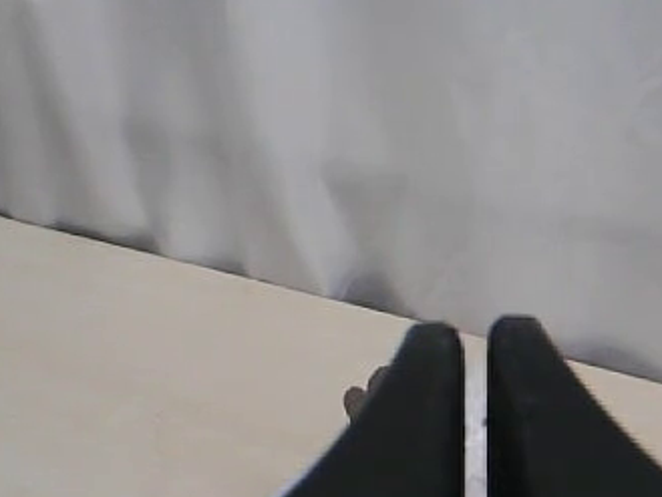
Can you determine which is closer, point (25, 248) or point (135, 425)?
point (135, 425)

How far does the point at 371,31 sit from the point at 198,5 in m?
0.134

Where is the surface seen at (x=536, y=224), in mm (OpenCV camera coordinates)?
(144, -16, 687)

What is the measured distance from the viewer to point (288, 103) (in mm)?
722

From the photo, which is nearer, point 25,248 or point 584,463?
point 584,463

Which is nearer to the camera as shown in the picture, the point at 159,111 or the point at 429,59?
the point at 429,59

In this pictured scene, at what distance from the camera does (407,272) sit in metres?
0.769

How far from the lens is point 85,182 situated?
2.814 feet

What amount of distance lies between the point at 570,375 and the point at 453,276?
2.144 feet

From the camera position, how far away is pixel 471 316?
2.514 feet

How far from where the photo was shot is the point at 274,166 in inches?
29.93

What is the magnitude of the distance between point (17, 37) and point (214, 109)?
170 millimetres

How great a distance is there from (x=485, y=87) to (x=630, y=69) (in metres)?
0.097

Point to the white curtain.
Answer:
(640,21)

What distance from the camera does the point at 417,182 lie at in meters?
0.711

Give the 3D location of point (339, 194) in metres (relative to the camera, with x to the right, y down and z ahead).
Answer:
(0.006, -0.041, 0.753)

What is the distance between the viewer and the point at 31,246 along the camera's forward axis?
889 millimetres

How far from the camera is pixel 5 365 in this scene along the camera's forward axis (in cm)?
77.1
